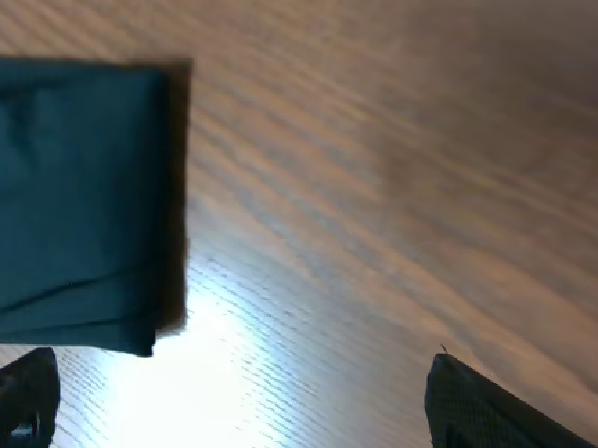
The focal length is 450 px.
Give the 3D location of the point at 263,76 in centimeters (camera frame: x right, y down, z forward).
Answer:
(-1.8, -7.5, 22.7)

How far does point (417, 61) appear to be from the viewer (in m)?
0.217

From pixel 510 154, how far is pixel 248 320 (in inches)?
5.76

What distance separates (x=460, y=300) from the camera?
218mm

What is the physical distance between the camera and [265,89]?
0.227m

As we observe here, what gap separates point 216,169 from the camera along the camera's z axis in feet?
0.759

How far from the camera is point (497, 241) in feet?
0.704

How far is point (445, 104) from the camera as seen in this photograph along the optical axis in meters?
0.216

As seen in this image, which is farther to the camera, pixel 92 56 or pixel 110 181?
pixel 92 56

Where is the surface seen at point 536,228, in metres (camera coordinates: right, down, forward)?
(0.104, 0.002, 0.212)

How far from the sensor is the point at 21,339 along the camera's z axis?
209mm

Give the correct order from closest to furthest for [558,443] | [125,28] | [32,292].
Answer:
[558,443] → [32,292] → [125,28]

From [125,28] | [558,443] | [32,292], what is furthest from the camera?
[125,28]

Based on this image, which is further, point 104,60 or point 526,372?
point 104,60

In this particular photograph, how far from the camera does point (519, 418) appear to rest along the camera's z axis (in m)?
0.067

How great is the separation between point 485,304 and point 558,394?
49mm

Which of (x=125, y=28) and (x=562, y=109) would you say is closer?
(x=562, y=109)

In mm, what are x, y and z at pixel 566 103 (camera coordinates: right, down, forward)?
(115, -53, 209)

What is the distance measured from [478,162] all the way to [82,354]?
232 millimetres

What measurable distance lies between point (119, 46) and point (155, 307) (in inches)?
5.68

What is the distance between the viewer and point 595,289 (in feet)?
0.689

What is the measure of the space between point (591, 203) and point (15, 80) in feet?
0.977

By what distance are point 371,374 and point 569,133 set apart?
0.140 metres
